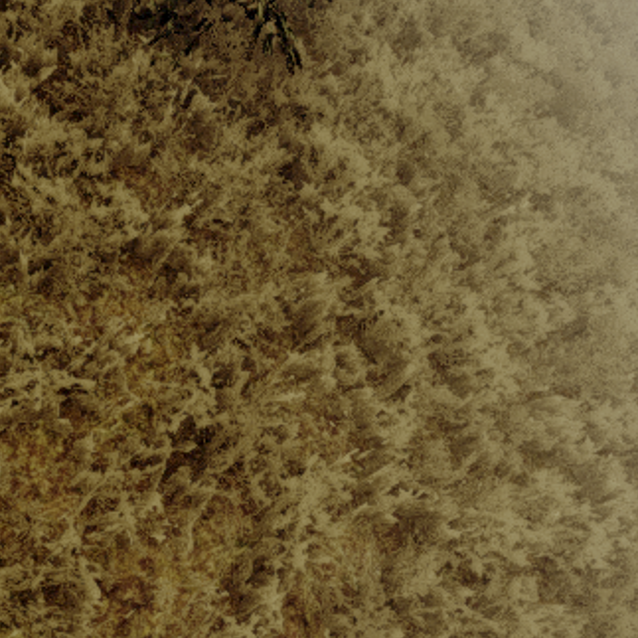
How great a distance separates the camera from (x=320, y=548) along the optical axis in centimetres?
403

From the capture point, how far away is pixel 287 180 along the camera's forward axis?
4818 mm

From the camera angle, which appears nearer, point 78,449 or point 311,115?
point 78,449

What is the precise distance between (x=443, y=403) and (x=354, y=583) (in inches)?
54.4

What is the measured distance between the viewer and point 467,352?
5252 millimetres

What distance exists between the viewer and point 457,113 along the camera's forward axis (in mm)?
6471

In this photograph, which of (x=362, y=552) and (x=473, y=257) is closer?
(x=362, y=552)

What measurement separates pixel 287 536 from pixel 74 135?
254 centimetres

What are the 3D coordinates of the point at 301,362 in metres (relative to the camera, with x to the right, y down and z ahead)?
(-0.10, 0.29, 4.26)

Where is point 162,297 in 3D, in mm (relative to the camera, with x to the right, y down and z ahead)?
(-896, -131, 3754)

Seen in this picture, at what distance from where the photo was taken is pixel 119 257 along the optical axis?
3.98 m

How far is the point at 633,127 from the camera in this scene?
8.80 meters

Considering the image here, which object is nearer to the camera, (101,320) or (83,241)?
(83,241)

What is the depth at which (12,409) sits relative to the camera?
3154 millimetres

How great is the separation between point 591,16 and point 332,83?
685cm

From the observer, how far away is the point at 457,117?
255 inches

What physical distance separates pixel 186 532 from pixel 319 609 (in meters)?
1.00

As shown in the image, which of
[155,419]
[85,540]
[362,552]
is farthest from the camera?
[362,552]

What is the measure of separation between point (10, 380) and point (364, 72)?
3975mm

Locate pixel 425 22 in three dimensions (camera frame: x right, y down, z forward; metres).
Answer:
(1.17, -3.20, 6.67)

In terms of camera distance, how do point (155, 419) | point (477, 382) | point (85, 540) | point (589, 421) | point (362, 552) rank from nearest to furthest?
point (85, 540) → point (155, 419) → point (362, 552) → point (477, 382) → point (589, 421)

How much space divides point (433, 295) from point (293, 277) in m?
1.05

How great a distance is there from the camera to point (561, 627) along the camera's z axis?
447 cm
